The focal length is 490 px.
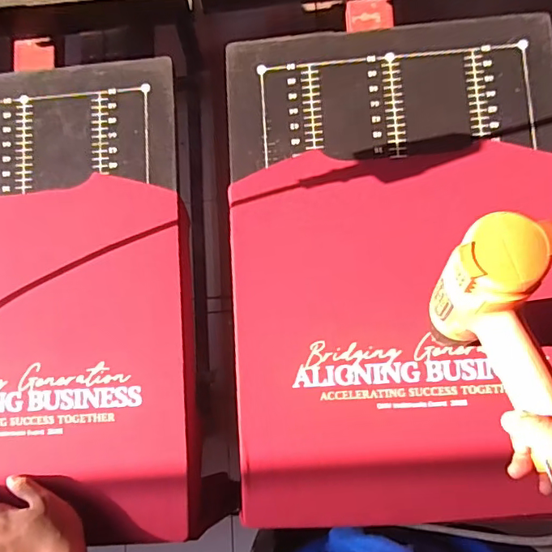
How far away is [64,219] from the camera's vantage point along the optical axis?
64.6 centimetres

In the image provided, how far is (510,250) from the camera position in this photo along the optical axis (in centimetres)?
35.4

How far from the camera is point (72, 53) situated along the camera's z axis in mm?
844

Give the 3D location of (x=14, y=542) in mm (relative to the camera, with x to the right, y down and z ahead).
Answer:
(-286, 292, 484)

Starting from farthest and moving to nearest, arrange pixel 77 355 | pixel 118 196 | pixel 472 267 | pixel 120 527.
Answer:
pixel 118 196 → pixel 77 355 → pixel 120 527 → pixel 472 267

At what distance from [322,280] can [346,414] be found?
16.2 centimetres

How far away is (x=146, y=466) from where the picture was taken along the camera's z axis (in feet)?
1.746

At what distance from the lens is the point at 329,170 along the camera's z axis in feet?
2.081

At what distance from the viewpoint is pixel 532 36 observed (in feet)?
2.227

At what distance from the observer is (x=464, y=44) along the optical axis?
686 mm

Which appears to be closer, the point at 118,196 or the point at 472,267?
the point at 472,267

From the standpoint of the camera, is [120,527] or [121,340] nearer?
[120,527]

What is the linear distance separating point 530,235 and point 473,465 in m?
0.292

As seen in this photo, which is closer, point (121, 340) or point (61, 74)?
point (121, 340)

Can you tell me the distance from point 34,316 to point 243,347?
264mm

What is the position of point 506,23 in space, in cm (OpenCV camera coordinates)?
(28.2, -29.7, 68.2)

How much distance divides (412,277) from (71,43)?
65.0 cm

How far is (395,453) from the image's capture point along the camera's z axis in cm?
53.3

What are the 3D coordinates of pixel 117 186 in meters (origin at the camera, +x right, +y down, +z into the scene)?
(-0.202, -0.103, 0.647)

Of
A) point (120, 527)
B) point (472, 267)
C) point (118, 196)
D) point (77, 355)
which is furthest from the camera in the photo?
point (118, 196)

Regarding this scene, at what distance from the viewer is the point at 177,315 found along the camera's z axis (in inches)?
23.07

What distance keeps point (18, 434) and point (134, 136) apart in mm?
398

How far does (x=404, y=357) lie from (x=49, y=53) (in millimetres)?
628
